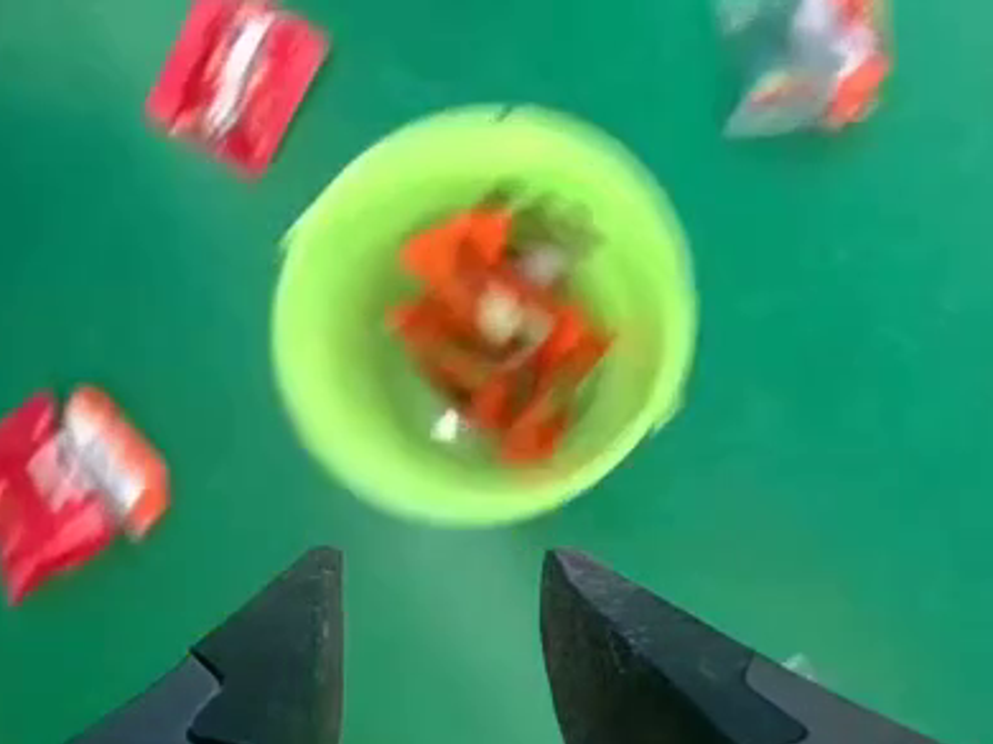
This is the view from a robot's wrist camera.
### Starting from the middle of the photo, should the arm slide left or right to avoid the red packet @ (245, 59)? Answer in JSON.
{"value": "right"}

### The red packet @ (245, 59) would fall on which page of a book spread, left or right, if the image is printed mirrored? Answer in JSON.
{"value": "right"}

